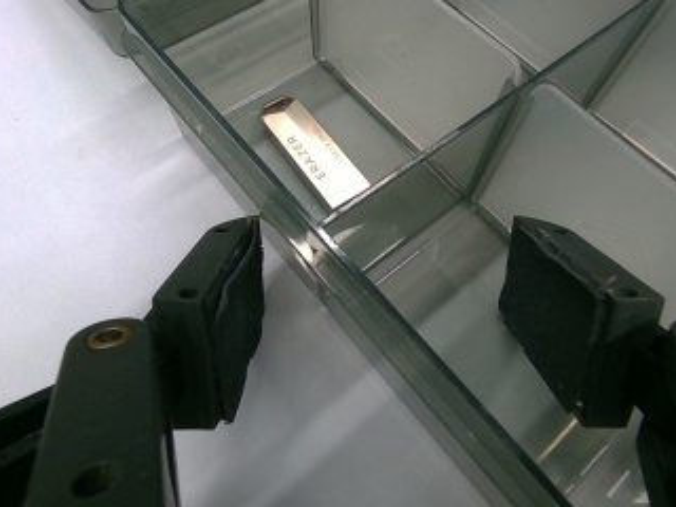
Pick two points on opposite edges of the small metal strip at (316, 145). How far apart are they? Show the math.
Physical size ≈ 1.2 cm
Edges: (295, 163), (330, 135)
Size in the image = √((330 - 295)² + (163 - 135)²) = 45 px
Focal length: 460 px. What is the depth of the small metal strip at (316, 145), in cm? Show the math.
Depth = focal length · physical size / size in the image = 460 · 1.2 / 45 = 12.3 cm
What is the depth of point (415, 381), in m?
0.065
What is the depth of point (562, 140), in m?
0.083
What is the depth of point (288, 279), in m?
0.110
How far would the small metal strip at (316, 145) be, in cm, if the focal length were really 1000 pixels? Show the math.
Depth = focal length · physical size / size in the image = 1000 · 1.2 / 45 = 26.7 cm
